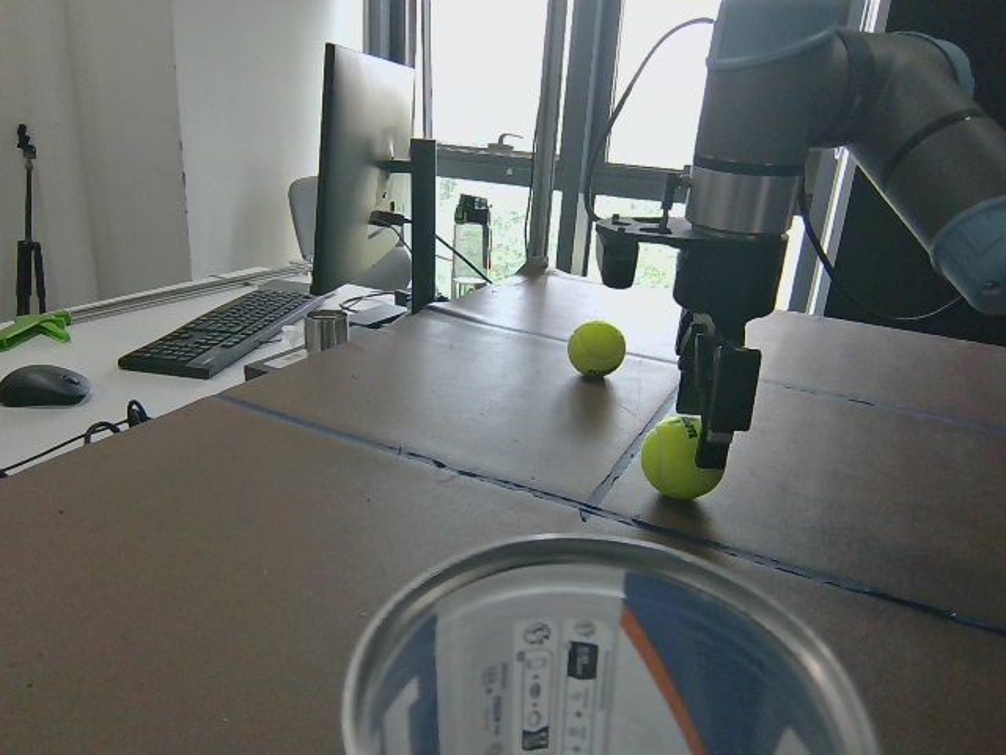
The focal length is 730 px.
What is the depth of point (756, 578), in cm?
50.1
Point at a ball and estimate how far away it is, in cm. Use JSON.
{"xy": [671, 472], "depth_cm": 57.0}
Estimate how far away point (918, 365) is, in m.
0.983
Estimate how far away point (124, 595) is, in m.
0.442
